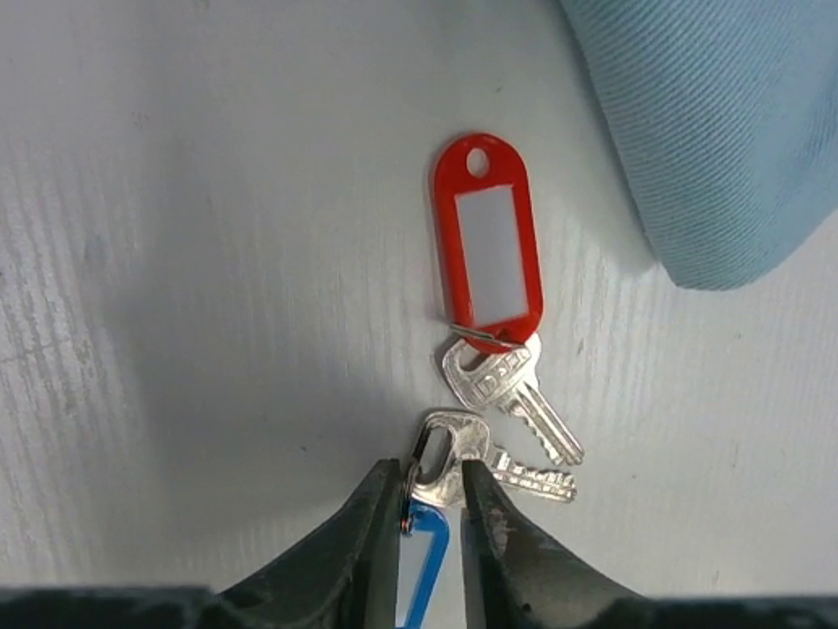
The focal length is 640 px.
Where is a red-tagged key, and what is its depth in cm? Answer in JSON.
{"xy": [483, 209], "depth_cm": 13.8}
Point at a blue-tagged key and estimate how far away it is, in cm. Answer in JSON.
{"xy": [425, 526], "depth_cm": 15.8}
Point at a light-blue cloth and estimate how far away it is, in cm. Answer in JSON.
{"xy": [739, 104], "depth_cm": 11.4}
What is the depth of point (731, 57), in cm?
10.7
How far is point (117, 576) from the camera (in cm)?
13.4
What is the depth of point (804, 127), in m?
0.13
